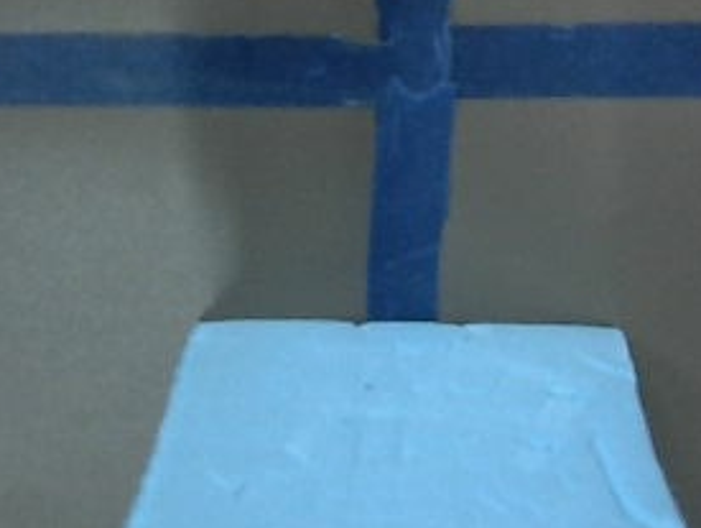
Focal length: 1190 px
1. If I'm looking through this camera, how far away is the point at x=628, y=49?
Looks like 15.1 cm.
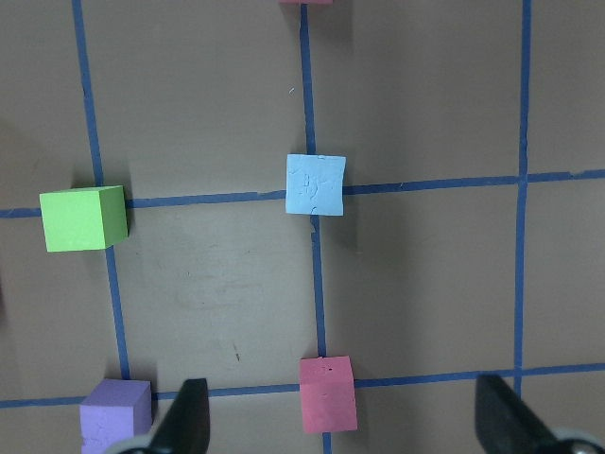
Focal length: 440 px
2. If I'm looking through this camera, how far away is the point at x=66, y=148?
Looks like 48.5 cm.
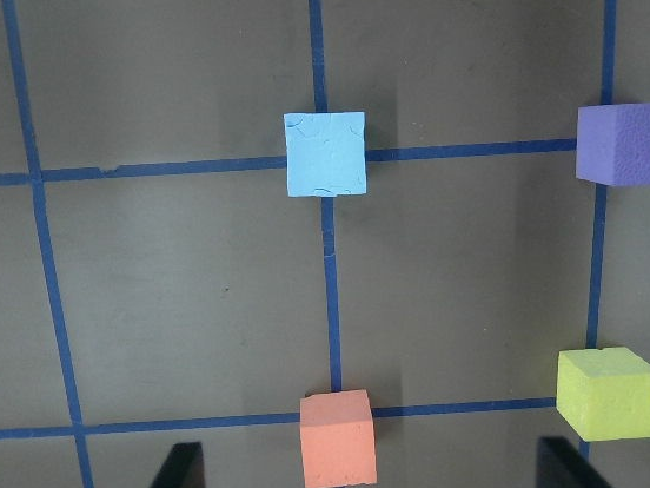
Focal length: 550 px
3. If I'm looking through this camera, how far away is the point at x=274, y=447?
Looks like 51.6 cm.
